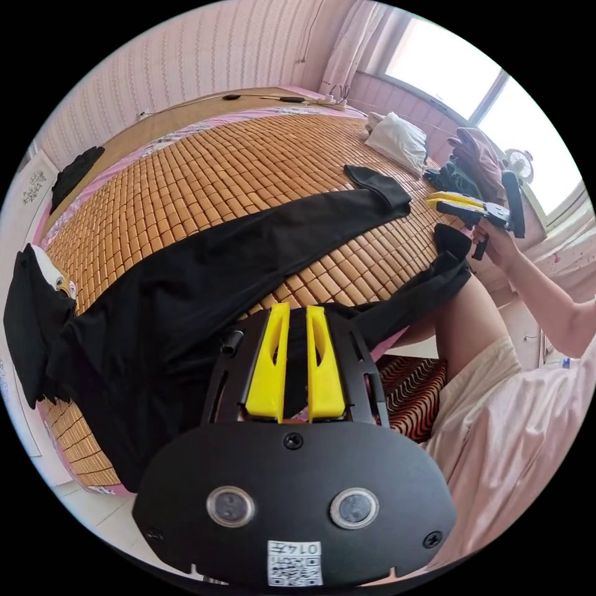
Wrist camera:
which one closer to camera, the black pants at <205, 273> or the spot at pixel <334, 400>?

In this photo, of the black pants at <205, 273> and the spot at pixel <334, 400>, the one closer to the camera is the spot at pixel <334, 400>.

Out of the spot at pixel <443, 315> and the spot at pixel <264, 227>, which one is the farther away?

From the camera's viewpoint, the farther of the spot at pixel <443, 315> and the spot at pixel <264, 227> is the spot at pixel <443, 315>.

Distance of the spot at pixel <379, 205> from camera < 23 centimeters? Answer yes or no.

No

